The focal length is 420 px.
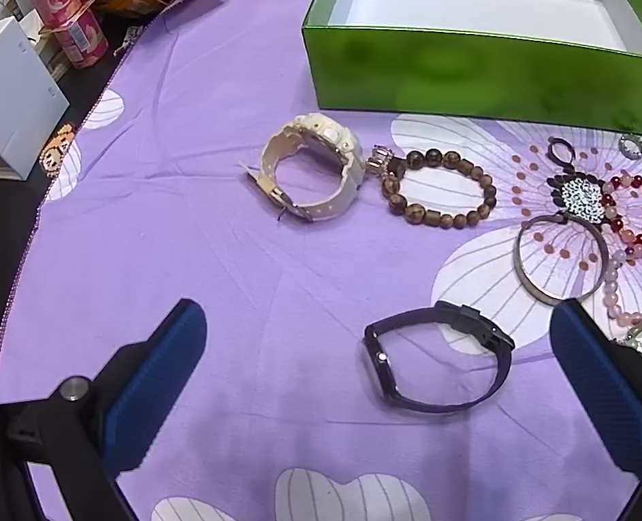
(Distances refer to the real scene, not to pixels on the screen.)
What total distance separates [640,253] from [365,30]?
221mm

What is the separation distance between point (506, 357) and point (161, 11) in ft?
1.60

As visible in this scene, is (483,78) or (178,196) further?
(178,196)

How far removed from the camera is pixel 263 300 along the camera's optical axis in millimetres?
237

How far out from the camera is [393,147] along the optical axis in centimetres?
26.8

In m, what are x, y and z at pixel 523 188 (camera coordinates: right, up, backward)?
(0.128, 0.043, -0.240)

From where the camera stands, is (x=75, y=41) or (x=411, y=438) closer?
(x=411, y=438)

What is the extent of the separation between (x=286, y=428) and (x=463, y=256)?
0.14 metres

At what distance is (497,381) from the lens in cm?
19.3

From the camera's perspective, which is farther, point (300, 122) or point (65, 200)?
point (65, 200)

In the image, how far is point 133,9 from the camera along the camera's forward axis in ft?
1.24

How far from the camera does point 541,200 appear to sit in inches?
9.20

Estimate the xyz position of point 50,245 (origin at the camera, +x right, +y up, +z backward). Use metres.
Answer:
(-0.212, 0.001, -0.279)

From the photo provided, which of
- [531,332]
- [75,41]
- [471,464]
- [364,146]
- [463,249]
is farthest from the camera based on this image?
[75,41]

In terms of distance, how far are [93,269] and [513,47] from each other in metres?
0.31

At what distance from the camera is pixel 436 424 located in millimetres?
195

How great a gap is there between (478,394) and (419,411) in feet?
0.10

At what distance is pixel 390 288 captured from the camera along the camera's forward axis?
9.00 inches

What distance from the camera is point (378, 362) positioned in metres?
0.19

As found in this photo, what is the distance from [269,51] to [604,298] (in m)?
0.32

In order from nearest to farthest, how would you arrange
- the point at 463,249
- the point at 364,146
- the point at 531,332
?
the point at 531,332, the point at 463,249, the point at 364,146

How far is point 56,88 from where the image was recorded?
329mm

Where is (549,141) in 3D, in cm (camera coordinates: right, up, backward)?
(15.8, 7.9, -25.0)
